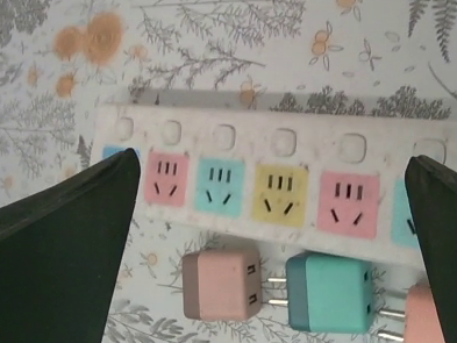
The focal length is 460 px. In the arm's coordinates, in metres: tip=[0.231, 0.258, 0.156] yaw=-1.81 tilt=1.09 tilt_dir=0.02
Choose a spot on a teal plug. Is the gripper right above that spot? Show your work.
Teal plug: pixel (330, 291)
Going straight down, the gripper lands at: (367, 172)
Offset right in the image ≈ -0.023 m
Offset up in the image ≈ -0.065 m
Image right, in the arm's axes = (cos(yaw), sin(yaw)) = (cos(-1.81), sin(-1.81)) = (-0.237, -0.972)
Image up, in the arm's axes = (-sin(yaw), cos(yaw)) = (0.972, -0.237)
Move = offset right × image right + offset up × image up = -0.023 × (-0.237, -0.972) + (-0.065) × (0.972, -0.237) = (-0.058, 0.038) m
Goal = tip + move = (0.231, 0.258) + (-0.058, 0.038) = (0.173, 0.296) m
Length of the move = √((-0.058)² + 0.038²) = 0.069 m
Lined up (within 0.02 m)? 0.069 ≥ 0.02, so no
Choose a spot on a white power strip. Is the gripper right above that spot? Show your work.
White power strip: pixel (333, 149)
Going straight down, the gripper lands at: (367, 172)
Offset right in the image ≈ -0.019 m
Offset up in the image ≈ 0.013 m
Image right, in the arm's axes = (cos(yaw), sin(yaw)) = (cos(-1.81), sin(-1.81)) = (-0.237, -0.972)
Image up, in the arm's axes = (-sin(yaw), cos(yaw)) = (0.972, -0.237)
Move = offset right × image right + offset up × image up = -0.019 × (-0.237, -0.972) + 0.013 × (0.972, -0.237) = (0.017, 0.015) m
Goal = tip + move = (0.231, 0.258) + (0.017, 0.015) = (0.248, 0.273) m
Length of the move = √(0.017² + 0.015²) = 0.023 m
Lined up (within 0.02 m)? 0.023 ≥ 0.02, so no
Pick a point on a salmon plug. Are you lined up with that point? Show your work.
Salmon plug: pixel (426, 329)
Going straight down, the gripper lands at: (367, 172)
Offset right in the image ≈ 0.028 m
Offset up in the image ≈ -0.080 m
Image right, in the arm's axes = (cos(yaw), sin(yaw)) = (cos(-1.81), sin(-1.81)) = (-0.237, -0.972)
Image up, in the arm's axes = (-sin(yaw), cos(yaw)) = (0.972, -0.237)
Move = offset right × image right + offset up × image up = 0.028 × (-0.237, -0.972) + (-0.080) × (0.972, -0.237) = (-0.084, -0.008) m
Goal = tip + move = (0.231, 0.258) + (-0.084, -0.008) = (0.147, 0.250) m
Length of the move = √((-0.084)² + (-0.008)²) = 0.084 m
Lined up (within 0.02 m)? 0.084 ≥ 0.02, so no
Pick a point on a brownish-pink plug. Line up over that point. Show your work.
Brownish-pink plug: pixel (222, 286)
Going straight down, the gripper lands at: (367, 172)
Offset right in the image ≈ -0.093 m
Offset up in the image ≈ -0.070 m
Image right, in the arm's axes = (cos(yaw), sin(yaw)) = (cos(-1.81), sin(-1.81)) = (-0.237, -0.972)
Image up, in the arm's axes = (-sin(yaw), cos(yaw)) = (0.972, -0.237)
Move = offset right × image right + offset up × image up = -0.093 × (-0.237, -0.972) + (-0.070) × (0.972, -0.237) = (-0.046, 0.107) m
Goal = tip + move = (0.231, 0.258) + (-0.046, 0.107) = (0.185, 0.365) m
Length of the move = √((-0.046)² + 0.107²) = 0.116 m
Lined up before the move (within 0.02 m)? 0.116 ≥ 0.02, so no
